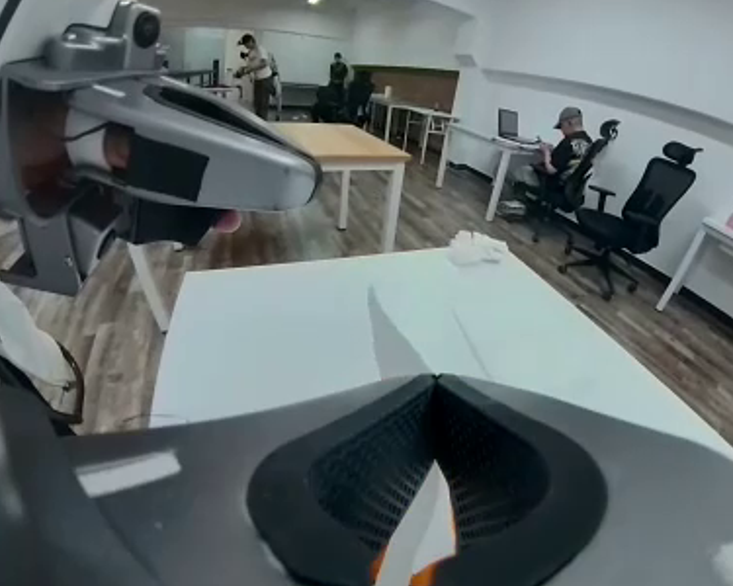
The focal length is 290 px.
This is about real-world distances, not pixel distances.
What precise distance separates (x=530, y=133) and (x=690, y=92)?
1.572m

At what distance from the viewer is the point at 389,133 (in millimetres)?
4203

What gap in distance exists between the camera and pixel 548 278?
5.384 ft

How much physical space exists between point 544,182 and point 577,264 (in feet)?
2.301

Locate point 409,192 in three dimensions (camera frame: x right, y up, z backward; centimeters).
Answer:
(38.3, 94.5, -265.1)

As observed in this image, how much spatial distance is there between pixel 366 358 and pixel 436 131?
3.742 metres

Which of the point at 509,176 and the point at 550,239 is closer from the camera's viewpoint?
the point at 550,239

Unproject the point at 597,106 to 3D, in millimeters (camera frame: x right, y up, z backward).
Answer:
(1866, 1524, -1629)

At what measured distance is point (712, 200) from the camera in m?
1.052

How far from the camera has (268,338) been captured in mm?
357

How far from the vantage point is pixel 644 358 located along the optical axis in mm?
1092

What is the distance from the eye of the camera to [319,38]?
13.077ft

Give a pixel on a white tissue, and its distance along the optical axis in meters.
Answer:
[479, 251], 0.498 meters

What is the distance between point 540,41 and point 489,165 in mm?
1507

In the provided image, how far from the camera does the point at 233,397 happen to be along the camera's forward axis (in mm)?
298

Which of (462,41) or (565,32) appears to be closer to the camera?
(565,32)

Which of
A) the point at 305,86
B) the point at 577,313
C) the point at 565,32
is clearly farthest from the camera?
the point at 305,86

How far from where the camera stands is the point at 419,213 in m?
2.303
